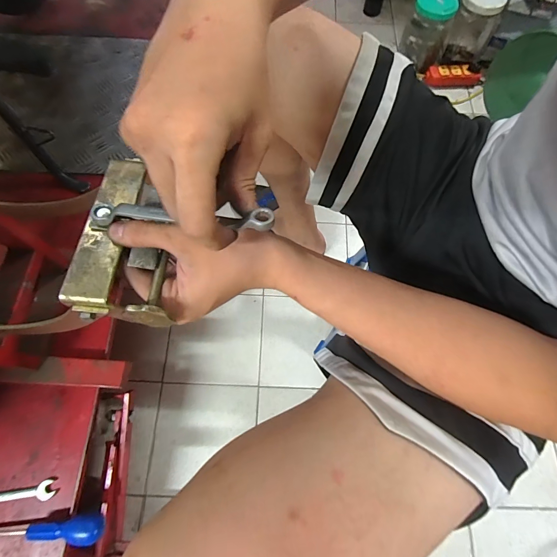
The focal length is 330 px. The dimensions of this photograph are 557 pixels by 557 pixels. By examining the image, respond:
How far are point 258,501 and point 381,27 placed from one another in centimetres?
137.0

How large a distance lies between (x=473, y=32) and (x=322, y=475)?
132.8 cm

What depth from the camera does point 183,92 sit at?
153mm

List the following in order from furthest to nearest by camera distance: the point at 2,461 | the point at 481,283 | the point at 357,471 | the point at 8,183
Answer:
1. the point at 8,183
2. the point at 2,461
3. the point at 481,283
4. the point at 357,471

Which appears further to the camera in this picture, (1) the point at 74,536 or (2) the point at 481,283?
(1) the point at 74,536

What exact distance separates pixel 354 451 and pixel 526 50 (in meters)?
1.020

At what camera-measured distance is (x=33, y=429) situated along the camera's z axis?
47.2 cm

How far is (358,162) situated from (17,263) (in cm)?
47.4

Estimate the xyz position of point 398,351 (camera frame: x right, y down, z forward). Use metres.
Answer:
(0.091, 0.055, 0.247)

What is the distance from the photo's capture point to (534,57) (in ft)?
2.561

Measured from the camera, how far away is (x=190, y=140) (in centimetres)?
15.0

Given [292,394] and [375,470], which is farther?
[292,394]

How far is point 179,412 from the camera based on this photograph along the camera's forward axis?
2.114 ft

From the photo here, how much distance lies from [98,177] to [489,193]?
0.635m

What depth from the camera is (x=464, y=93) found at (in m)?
0.999

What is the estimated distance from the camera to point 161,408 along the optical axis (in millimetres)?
645

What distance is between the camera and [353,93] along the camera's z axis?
36.6 cm

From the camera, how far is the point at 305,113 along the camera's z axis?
39.6 centimetres

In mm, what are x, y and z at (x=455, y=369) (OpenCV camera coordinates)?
(129, 66, 238)

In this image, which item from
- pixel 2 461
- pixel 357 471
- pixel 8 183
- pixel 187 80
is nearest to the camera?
pixel 187 80

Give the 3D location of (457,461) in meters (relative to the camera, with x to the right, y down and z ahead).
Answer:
(0.126, 0.129, 0.229)

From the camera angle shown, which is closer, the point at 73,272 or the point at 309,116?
the point at 73,272

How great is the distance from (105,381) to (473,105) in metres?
1.195
